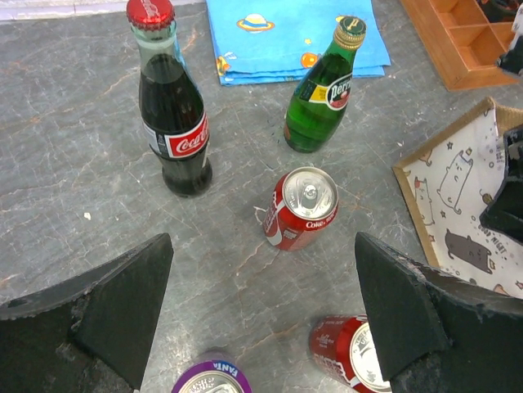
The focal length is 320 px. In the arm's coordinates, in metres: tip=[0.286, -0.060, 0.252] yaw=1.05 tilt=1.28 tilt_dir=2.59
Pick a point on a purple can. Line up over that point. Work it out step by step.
Purple can: at (215, 374)
Where the gripper would land: (242, 293)
Gap right in the picture ≈ -0.023 m
Gap up in the picture ≈ -0.072 m
Picture right, in the arm's axes = (cos(yaw), sin(yaw)) = (cos(1.05), sin(1.05)) = (0.498, 0.867)
Picture up, in the arm's axes = (-sin(yaw), cos(yaw)) = (-0.867, 0.498)
Move = gap right × picture right + gap up × picture up = -0.023 × (0.498, 0.867) + (-0.072) × (-0.867, 0.498) = (0.051, -0.056) m
New position = tip + move = (0.286, -0.060) + (0.051, -0.056) = (0.337, -0.116) m
Length of the move = √(0.051² + (-0.056)²) = 0.076 m
Lined up to begin with (within 0.02 m)? 0.076 ≥ 0.02, so no
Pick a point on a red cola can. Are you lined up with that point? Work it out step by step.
Red cola can: at (302, 209)
Where the gripper would land: (242, 293)
Gap right in the picture ≈ 0.049 m
Gap up in the picture ≈ 0.061 m
Picture right, in the arm's axes = (cos(yaw), sin(yaw)) = (cos(1.05), sin(1.05)) = (0.498, 0.867)
Picture up, in the arm's axes = (-sin(yaw), cos(yaw)) = (-0.867, 0.498)
Move = gap right × picture right + gap up × picture up = 0.049 × (0.498, 0.867) + 0.061 × (-0.867, 0.498) = (-0.028, 0.073) m
New position = tip + move = (0.286, -0.060) + (-0.028, 0.073) = (0.258, 0.013) m
Length of the move = √((-0.028)² + 0.073²) = 0.078 m
Lined up (within 0.02 m)? 0.078 ≥ 0.02, so no
